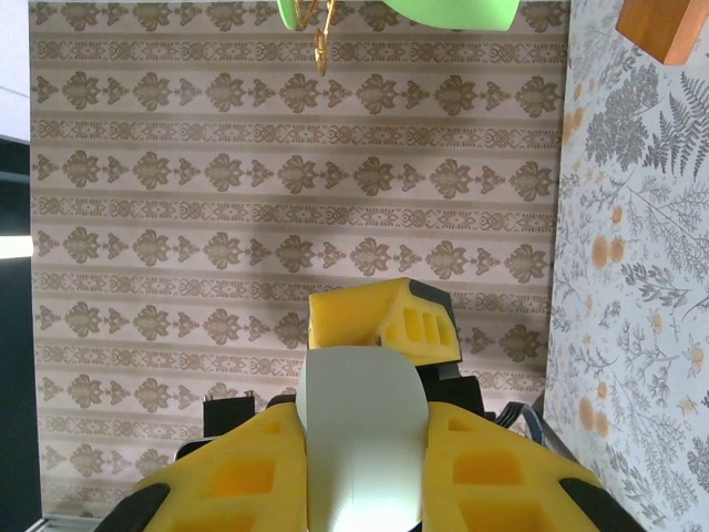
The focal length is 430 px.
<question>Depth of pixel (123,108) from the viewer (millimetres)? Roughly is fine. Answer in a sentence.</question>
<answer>The camera is 788 millimetres from pixel (123,108).</answer>
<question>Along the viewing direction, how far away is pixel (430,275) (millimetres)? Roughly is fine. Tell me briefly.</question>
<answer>Depth: 767 millimetres.</answer>
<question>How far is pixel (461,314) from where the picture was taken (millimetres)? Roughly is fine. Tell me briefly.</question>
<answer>767 millimetres or so.</answer>
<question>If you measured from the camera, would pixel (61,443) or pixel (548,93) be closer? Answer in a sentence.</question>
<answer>Pixel (548,93) is closer to the camera.</answer>
